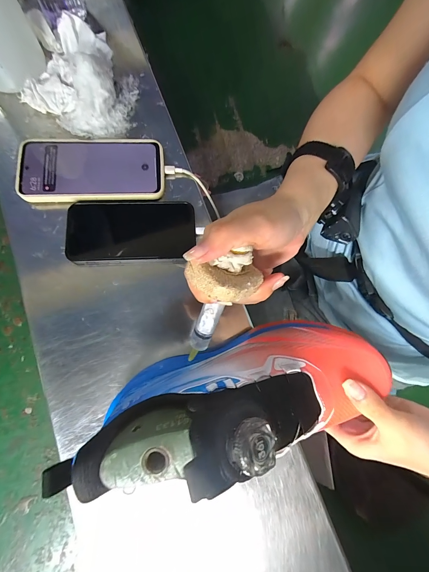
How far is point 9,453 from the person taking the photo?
0.914 ft

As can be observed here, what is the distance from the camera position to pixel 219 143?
1.226 metres

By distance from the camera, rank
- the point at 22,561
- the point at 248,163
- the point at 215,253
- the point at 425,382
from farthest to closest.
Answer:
the point at 248,163, the point at 425,382, the point at 22,561, the point at 215,253

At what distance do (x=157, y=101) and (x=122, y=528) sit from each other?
523 millimetres

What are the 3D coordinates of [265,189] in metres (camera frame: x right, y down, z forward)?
(0.085, -0.165, 0.435)

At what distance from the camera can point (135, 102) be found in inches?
13.44

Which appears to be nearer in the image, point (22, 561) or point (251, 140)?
point (22, 561)

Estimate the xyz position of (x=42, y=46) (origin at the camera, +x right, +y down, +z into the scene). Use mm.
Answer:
(-230, -321, 324)

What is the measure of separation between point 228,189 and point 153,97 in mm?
828

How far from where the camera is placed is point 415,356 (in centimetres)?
32.5

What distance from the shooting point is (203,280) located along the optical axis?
0.179m

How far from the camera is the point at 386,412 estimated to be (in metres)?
0.211

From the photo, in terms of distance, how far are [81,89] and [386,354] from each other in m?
0.498

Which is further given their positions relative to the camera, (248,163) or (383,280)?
(248,163)

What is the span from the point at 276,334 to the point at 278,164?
1159mm

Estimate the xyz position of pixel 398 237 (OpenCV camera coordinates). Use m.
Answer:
(0.170, -0.046, 0.245)

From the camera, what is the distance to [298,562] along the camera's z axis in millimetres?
266

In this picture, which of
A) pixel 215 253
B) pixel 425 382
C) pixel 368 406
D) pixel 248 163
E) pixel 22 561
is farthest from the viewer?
pixel 248 163

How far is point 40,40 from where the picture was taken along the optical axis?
0.320 metres

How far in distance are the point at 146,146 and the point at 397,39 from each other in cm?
27.9

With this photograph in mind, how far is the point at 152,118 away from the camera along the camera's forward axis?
343 mm

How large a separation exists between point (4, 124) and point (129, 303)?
287 millimetres

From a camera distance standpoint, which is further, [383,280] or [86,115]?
[86,115]
